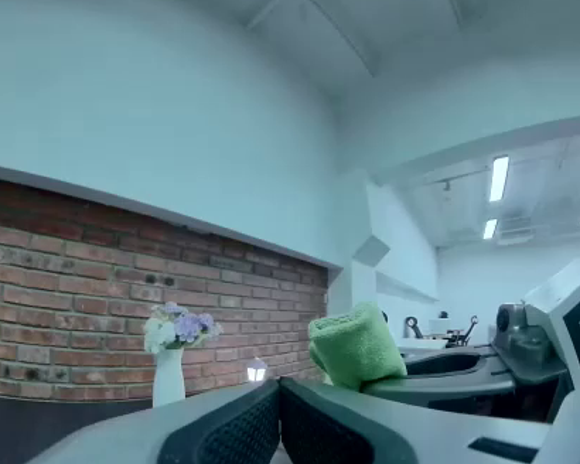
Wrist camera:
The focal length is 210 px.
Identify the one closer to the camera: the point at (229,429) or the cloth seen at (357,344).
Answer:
point at (229,429)
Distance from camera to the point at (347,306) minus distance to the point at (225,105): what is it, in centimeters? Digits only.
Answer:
33.0
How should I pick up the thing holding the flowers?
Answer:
Grip its body gently, keeping it upright.
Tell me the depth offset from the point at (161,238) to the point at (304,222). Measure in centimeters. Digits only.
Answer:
44.7
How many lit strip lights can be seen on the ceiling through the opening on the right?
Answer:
There are two lit strip lights.
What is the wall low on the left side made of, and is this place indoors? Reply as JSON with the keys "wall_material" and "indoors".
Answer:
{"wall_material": "brick", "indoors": true}
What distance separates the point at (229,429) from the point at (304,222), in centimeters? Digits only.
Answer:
113.6
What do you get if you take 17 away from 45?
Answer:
28
